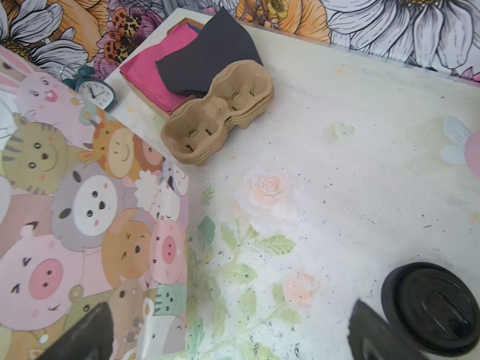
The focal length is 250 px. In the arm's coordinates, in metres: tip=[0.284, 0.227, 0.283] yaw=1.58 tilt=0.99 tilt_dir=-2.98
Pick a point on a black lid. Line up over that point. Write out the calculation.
Black lid: pixel (429, 306)
Where the gripper would land: (276, 318)
Offset right in the image ≈ 0.170 m
Offset up in the image ≈ 0.010 m
Image right, in the arm's axes = (cos(yaw), sin(yaw)) = (cos(1.58), sin(1.58)) = (-0.009, 1.000)
Image up, in the arm's axes = (-sin(yaw), cos(yaw)) = (-1.000, -0.009)
Move = offset right · image right + offset up · image up = 0.170 · (-0.009, 1.000) + 0.010 · (-1.000, -0.009) = (-0.012, 0.170) m
Goal = tip + move = (0.284, 0.227) + (-0.012, 0.170) = (0.272, 0.397) m
Distance to move = √((-0.012)² + 0.170²) = 0.170 m
Lined up before moving (within 0.02 m)? 0.170 ≥ 0.02, so no
